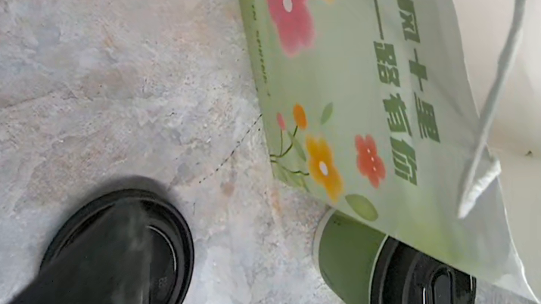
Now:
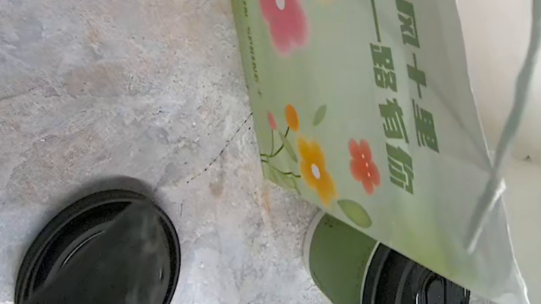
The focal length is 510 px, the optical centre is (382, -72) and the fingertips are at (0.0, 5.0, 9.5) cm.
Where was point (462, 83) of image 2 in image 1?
[460, 74]
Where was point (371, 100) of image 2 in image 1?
[375, 96]
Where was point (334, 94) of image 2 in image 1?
[340, 92]
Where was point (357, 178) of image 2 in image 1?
[363, 172]
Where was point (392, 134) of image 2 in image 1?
[396, 128]
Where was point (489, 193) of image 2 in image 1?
[480, 173]
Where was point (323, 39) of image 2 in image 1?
[329, 39]
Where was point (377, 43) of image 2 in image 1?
[380, 40]
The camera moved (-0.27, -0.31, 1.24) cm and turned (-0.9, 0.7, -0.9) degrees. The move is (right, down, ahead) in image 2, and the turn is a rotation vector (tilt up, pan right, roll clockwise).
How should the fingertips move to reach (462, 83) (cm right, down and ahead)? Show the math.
Same point in image 1: (460, 74)
Lens distortion: small
With the camera's turn undone = (460, 74) rotated by (0.9, -0.7, 0.9) degrees = (451, 66)
Shift in y = 66 - 83 = -17 px
Pixels from centre = 66 - (-72) = 138 px
Depth = (focal length * move down - pixels from centre * move ahead) / shift = (510 * (-0.31) - 138 * 1.24) / (-17) = (-158.1 - 171.12) / (-17) = -329.22 / (-17) = 19.4 cm
Right of the camera ~ 3.0 cm
Down from the camera ~ 5.5 cm
Offset = (right, down, depth) - fingertips = (3.0, 5.5, 19.4) - (0.0, 5.0, 9.5) = (3.0, 0.5, 9.9) cm
Is that point where the fingertips would close? no
